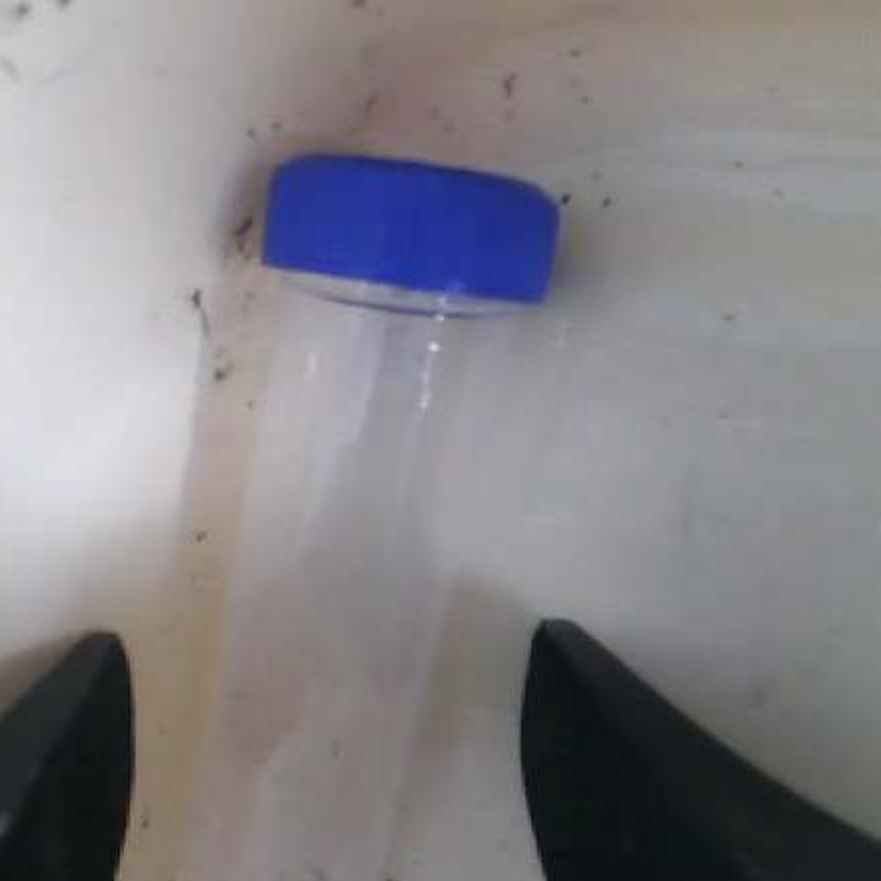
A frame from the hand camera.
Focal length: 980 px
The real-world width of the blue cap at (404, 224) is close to 1.1 cm.
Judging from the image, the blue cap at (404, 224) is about 2.9 cm long.
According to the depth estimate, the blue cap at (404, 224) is 9.2 cm from the camera.
